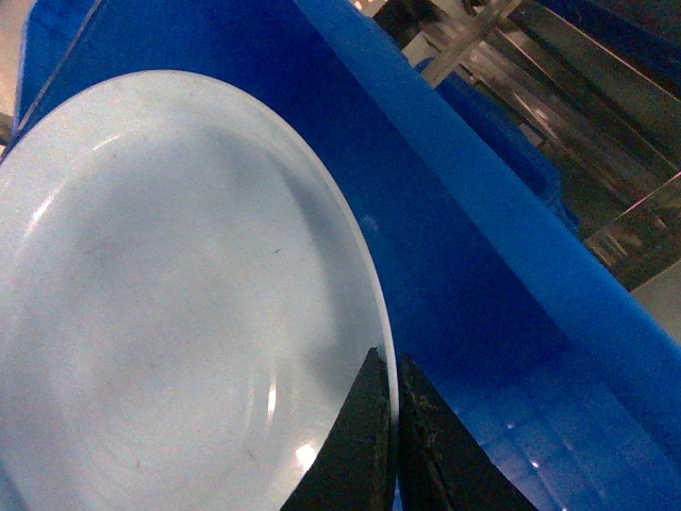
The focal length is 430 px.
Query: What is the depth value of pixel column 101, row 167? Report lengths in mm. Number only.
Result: 151
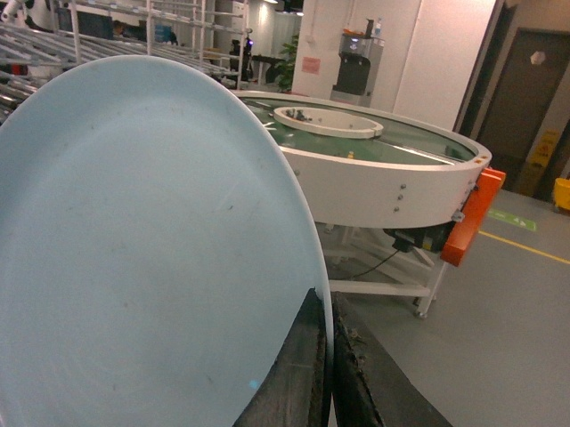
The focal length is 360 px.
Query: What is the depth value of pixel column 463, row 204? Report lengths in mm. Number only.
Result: 1488
